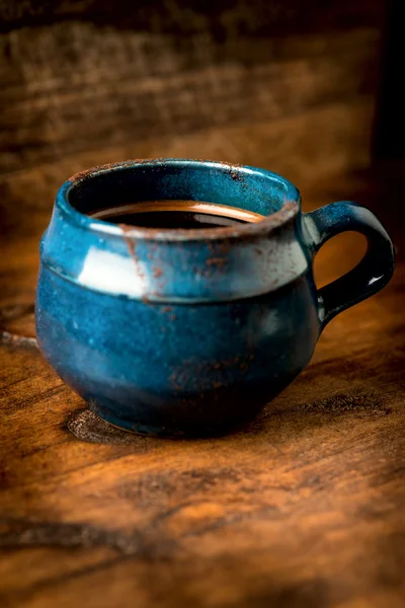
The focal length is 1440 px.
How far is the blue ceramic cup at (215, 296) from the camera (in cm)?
45.1
